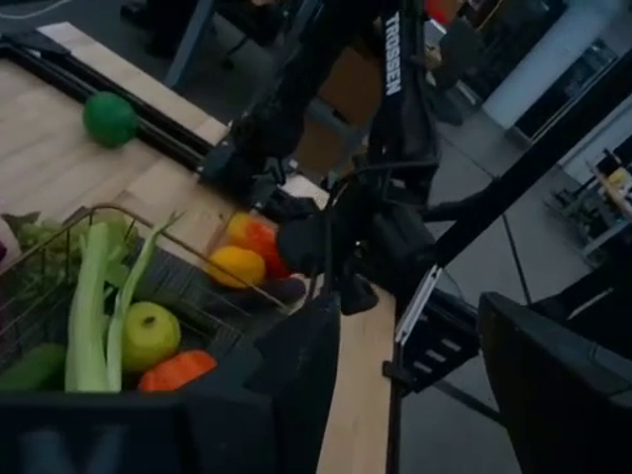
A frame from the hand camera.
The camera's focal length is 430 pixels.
Held up as a printed transparency and seen from its printed side, which side of the cucumber would the orange @ (238, 261) be on, left or right? Answer: right
If this photo were rotated 90 degrees counterclockwise, would the orange @ (238, 261) end up above or below the cucumber? Answer: above
Is the sign of range_to(the orange @ (238, 261)) minus range_to(the cucumber) negative or positive? Answer: positive
In 'the orange @ (238, 261) is ___ the camera than the cucumber', which phrase, closer to or farther from, would make the sentence wrong? Answer: closer to
